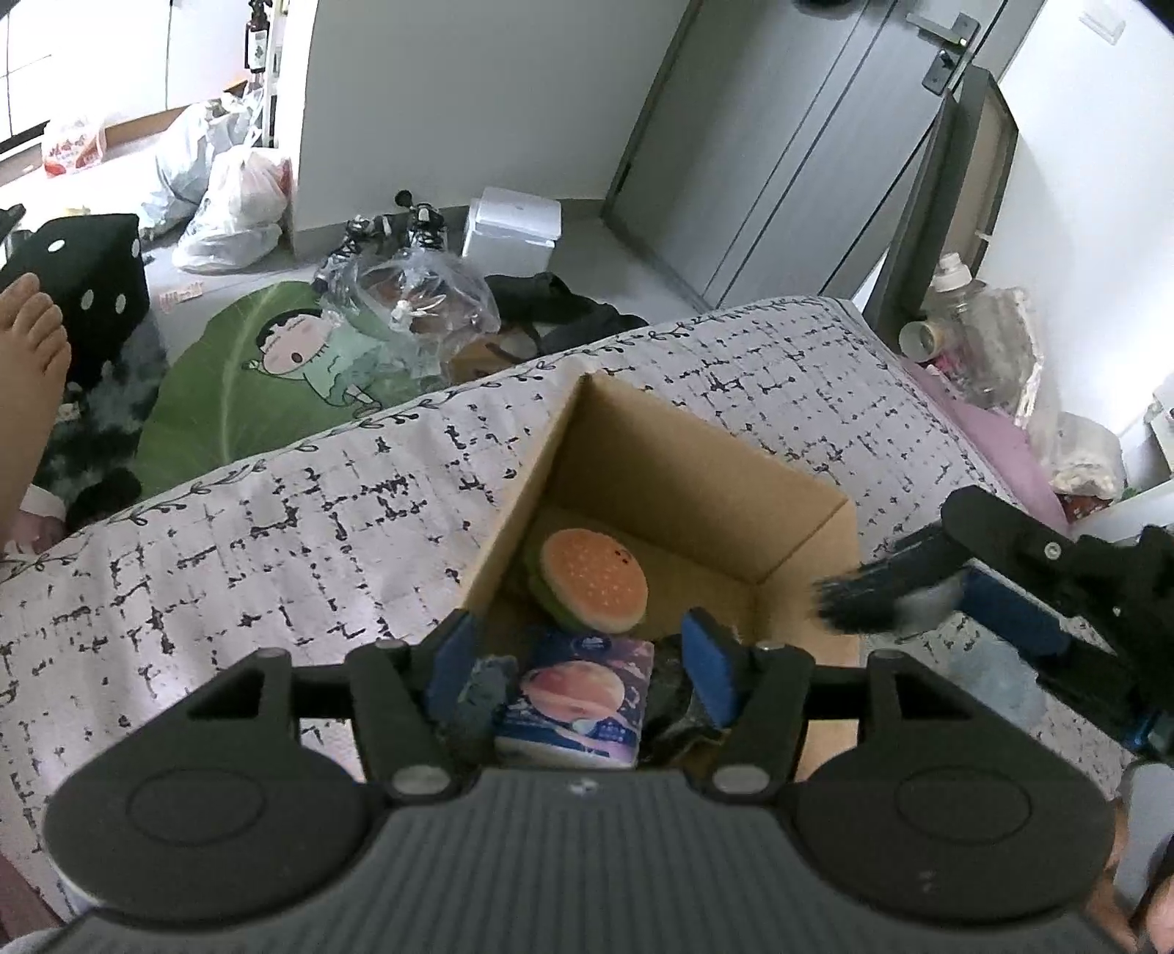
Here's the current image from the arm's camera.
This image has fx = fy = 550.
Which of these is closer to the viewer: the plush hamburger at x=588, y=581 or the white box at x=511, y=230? plush hamburger
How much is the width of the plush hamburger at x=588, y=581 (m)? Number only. 0.054
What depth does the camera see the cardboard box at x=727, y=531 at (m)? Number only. 0.282
